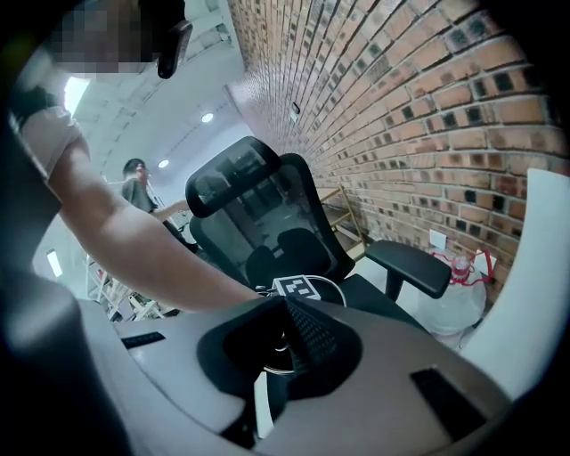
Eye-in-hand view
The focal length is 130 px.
From where this photo was taken, how far away is the surface at [362, 112], in m?
The camera is 0.441 m from the surface at [362, 112].
Depth comparison between the surface at [318, 224] and the surface at [353, 232]: which is farther?
The surface at [353, 232] is more distant.
At which pixel can you see the black office chair, and how far away, in m? (Use "NOT_FOUND" if it's out of view.)
[258, 223], 0.468 m
